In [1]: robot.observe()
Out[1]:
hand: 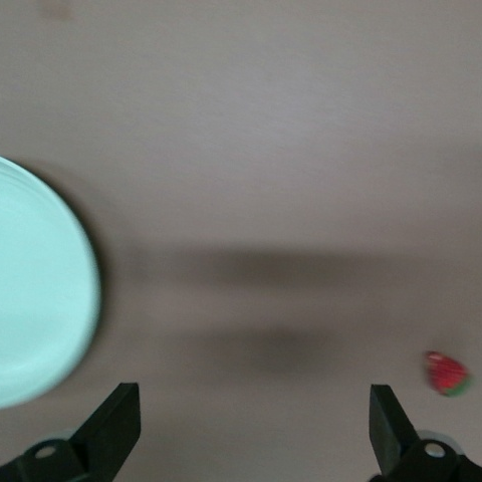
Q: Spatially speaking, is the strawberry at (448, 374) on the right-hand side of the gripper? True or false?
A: True
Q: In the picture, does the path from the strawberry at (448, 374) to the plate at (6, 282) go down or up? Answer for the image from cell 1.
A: Up
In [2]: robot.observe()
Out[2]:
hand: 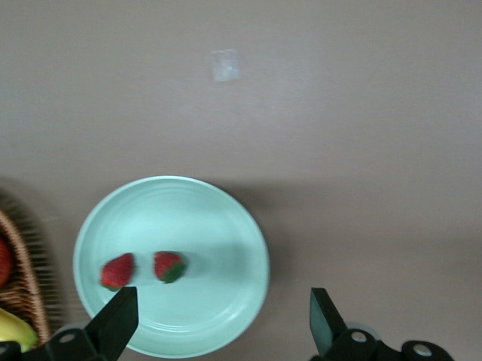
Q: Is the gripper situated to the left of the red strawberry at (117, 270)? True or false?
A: False
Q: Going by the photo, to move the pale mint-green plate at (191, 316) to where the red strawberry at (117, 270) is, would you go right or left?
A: Left
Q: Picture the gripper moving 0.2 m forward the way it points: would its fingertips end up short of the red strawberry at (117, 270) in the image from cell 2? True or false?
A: False
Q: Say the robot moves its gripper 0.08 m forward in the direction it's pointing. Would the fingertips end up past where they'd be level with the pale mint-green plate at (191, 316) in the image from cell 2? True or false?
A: False
